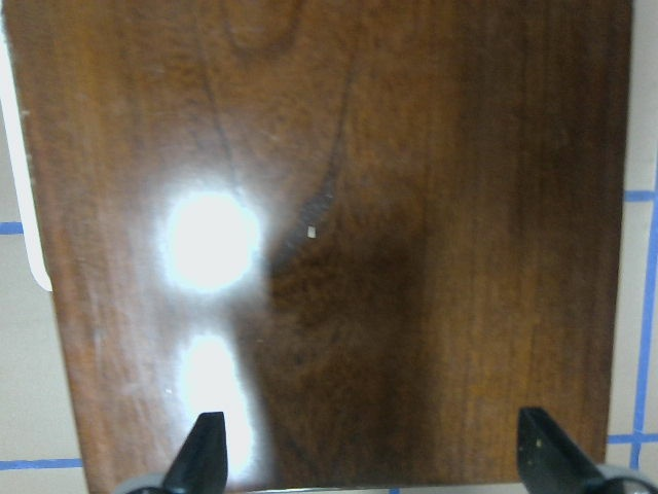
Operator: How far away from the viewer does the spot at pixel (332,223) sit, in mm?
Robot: approx. 210 mm
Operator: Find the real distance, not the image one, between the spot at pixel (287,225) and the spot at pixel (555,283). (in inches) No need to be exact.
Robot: approx. 5 in
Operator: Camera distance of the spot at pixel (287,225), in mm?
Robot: approx. 210 mm
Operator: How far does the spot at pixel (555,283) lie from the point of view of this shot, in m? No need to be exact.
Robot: approx. 0.22 m
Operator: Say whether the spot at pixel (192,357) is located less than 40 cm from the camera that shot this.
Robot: yes
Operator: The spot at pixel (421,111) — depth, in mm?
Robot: approx. 201 mm
